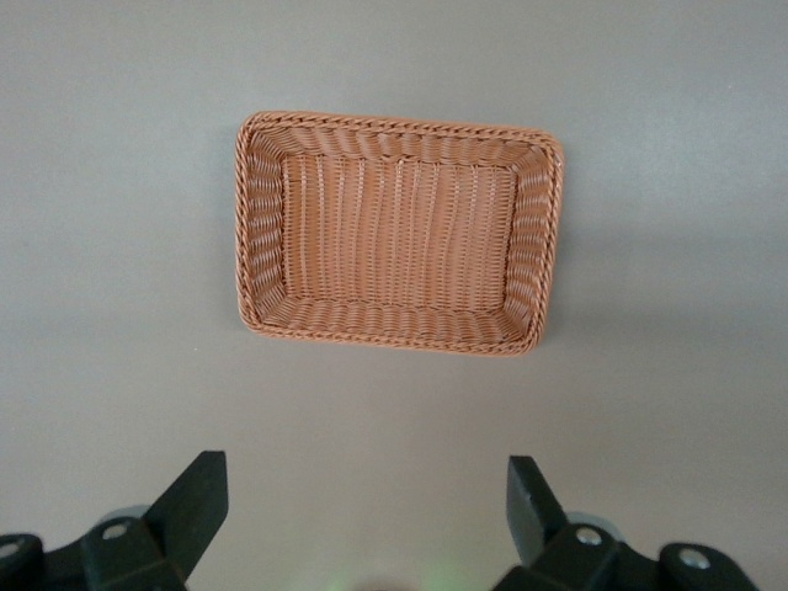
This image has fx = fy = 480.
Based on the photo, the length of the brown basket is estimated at fourteen inches.
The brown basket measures ten inches across.
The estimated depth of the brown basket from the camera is twenty inches.
